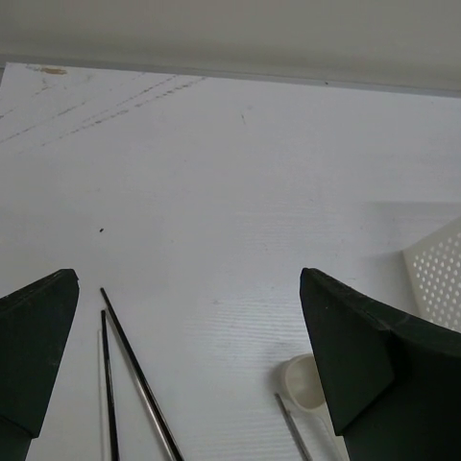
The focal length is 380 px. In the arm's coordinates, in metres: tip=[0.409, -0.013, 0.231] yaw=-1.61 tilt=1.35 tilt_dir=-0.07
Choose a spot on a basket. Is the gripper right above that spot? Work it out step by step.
Basket: pixel (457, 264)
Where the gripper would land: (164, 358)
Error right in the image ≈ 0.264 m
Error up in the image ≈ 0.075 m
Image right, in the arm's axes = (cos(yaw), sin(yaw)) = (cos(-1.61), sin(-1.61)) = (-0.039, -0.999)
Image up, in the arm's axes = (-sin(yaw), cos(yaw)) = (0.999, -0.039)
Move = error right × image right + error up × image up = 0.264 × (-0.039, -0.999) + 0.075 × (0.999, -0.039) = (0.065, -0.267) m
New position = tip + move = (0.409, -0.013) + (0.065, -0.267) = (0.474, -0.280) m
Distance to move = √(0.065² + (-0.267)²) = 0.275 m
Lined up (within 0.02 m)? 0.275 ≥ 0.02, so no
